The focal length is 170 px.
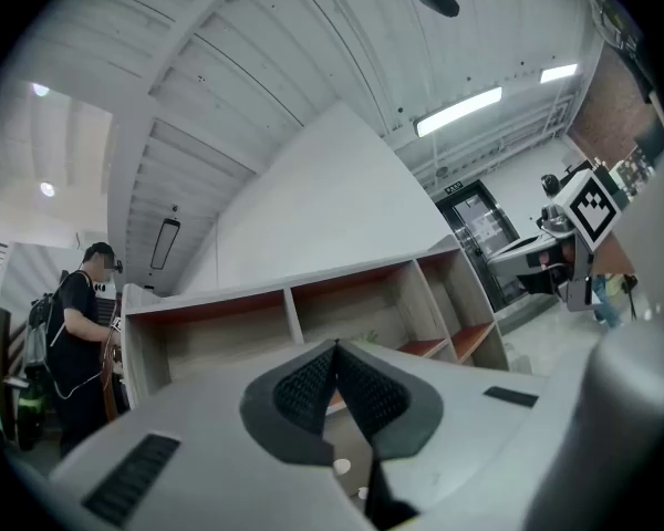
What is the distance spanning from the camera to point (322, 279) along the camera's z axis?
0.976 ft

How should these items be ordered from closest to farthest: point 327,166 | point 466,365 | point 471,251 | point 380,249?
point 466,365
point 380,249
point 327,166
point 471,251

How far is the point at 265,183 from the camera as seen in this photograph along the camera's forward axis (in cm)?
135.1

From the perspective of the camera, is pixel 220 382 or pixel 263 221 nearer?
pixel 220 382

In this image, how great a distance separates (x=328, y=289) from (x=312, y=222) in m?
0.696

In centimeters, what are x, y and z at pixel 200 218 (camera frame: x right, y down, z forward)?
(-166.8, -59.0, 175.4)

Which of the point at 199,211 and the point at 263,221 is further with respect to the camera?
the point at 199,211

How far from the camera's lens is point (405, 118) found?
1.365 m

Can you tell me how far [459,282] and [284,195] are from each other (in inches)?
47.42

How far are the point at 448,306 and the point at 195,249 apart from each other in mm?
3018

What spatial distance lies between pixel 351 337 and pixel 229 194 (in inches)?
79.14

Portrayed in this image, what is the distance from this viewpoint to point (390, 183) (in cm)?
77.7

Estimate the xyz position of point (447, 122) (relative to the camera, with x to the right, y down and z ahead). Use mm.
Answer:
(1081, -1325, 1065)

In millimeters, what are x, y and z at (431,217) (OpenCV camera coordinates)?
(438, -211, 659)

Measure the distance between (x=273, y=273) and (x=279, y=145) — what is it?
122.7 cm

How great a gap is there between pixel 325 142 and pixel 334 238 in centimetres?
78.1

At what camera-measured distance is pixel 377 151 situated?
83.9 cm

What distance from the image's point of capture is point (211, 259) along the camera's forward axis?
1700mm

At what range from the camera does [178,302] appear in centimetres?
20.8

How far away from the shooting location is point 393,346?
0.414 m

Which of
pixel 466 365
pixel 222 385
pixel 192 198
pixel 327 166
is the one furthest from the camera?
pixel 192 198

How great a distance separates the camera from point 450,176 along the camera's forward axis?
242.3 cm

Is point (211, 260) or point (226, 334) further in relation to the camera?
point (211, 260)
